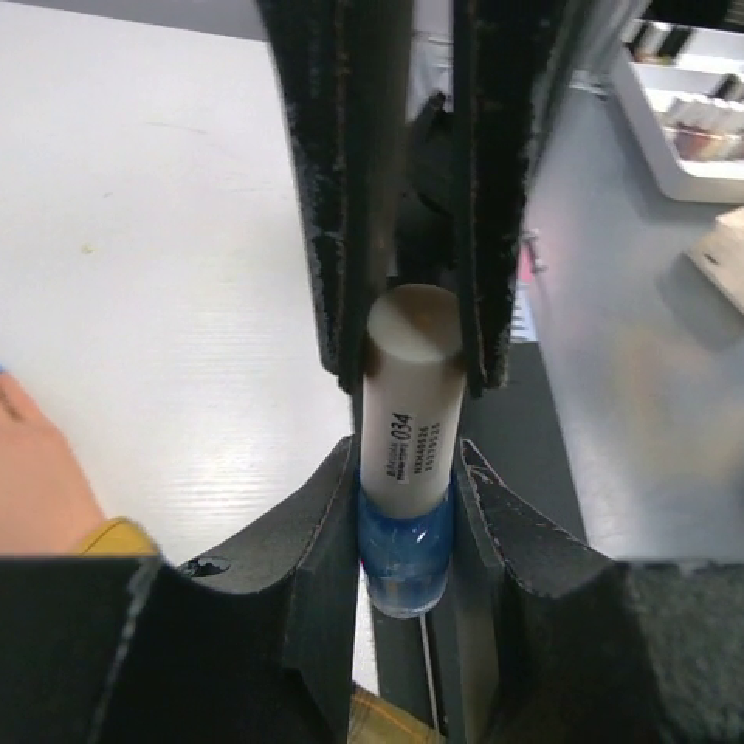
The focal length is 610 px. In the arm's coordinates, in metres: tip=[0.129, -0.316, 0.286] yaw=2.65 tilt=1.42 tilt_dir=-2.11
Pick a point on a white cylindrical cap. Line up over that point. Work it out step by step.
White cylindrical cap: pixel (416, 372)
Where the gripper would land: (298, 620)
Offset right in the image ~ -0.016 m, after correcting for the viewing angle (in raw pixels, the point is right of the landing spot)
Offset up in the image ~ -0.019 m, after correcting for the viewing angle (in raw pixels, the point is above the landing spot)
Image right, in the arm's axes = (cos(yaw), sin(yaw)) = (cos(2.65), sin(2.65)) = (-0.882, 0.472)
Image up, in the arm's axes = (-sin(yaw), cos(yaw)) = (-0.472, -0.882)
Move = offset right * image right + offset up * image up = -0.016 * (-0.882, 0.472) + (-0.019) * (-0.472, -0.882) = (0.023, 0.009) m
Target = tip + move = (0.129, -0.316) + (0.023, 0.009) = (0.152, -0.307) m
Length of the move = sqrt(0.023**2 + 0.009**2) = 0.025 m
Already lined up (within 0.02 m)? 0.025 >= 0.02, so no
